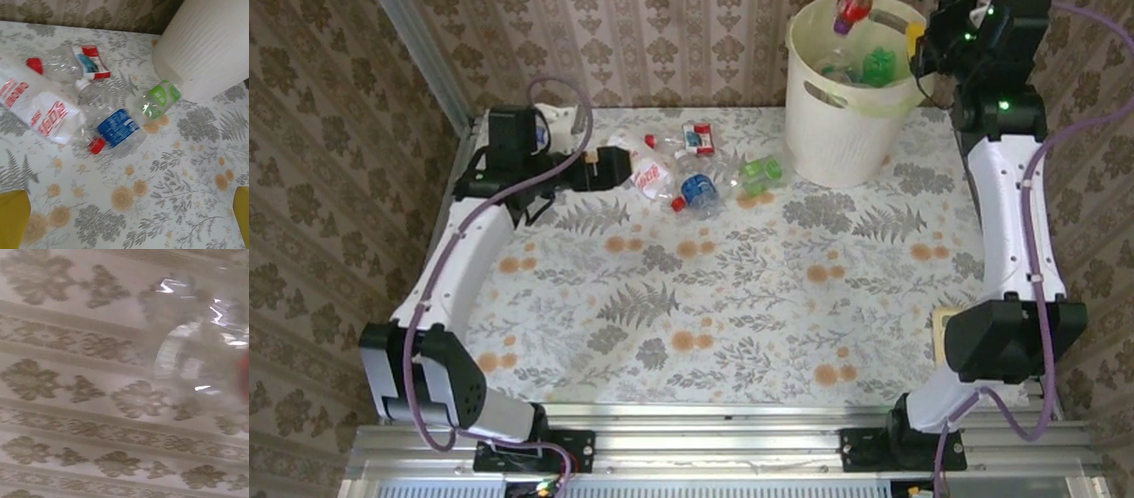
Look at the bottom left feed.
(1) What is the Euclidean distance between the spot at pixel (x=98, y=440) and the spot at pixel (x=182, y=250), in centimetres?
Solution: Between the spot at pixel (x=98, y=440) and the spot at pixel (x=182, y=250), the distance is 29.0 centimetres.
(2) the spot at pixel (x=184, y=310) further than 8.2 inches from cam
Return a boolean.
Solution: True
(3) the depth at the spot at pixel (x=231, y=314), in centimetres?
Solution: The spot at pixel (x=231, y=314) is at a depth of 37.7 centimetres.
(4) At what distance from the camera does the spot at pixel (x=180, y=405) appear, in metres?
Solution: From the lens, the spot at pixel (x=180, y=405) is about 0.467 metres away.
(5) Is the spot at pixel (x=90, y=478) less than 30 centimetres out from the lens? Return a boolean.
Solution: False
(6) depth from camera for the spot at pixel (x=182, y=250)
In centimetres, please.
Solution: The distance between the lens and the spot at pixel (x=182, y=250) is 33.6 centimetres.
